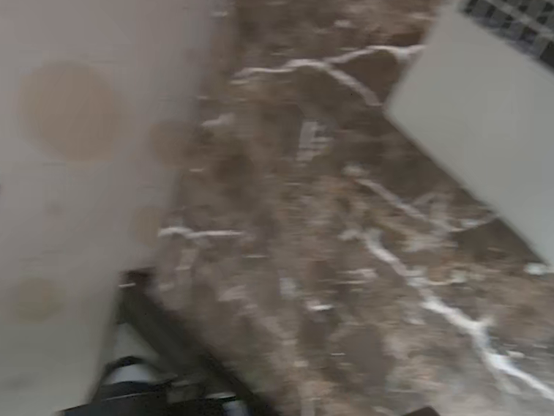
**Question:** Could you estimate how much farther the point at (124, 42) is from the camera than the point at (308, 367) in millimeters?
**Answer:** The gap is 250 millimeters.

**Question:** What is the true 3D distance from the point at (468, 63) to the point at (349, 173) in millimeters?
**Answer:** They're about 141 millimeters apart.

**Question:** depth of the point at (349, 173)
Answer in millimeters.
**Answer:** Roughly 459 millimeters.

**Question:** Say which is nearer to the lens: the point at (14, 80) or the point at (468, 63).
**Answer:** The point at (468, 63) sits closer.

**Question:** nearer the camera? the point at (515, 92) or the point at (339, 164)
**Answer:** Going with the point at (515, 92).

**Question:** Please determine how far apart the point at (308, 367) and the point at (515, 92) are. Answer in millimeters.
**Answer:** About 289 millimeters.

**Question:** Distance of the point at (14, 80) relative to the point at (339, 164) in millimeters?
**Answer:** 383 millimeters

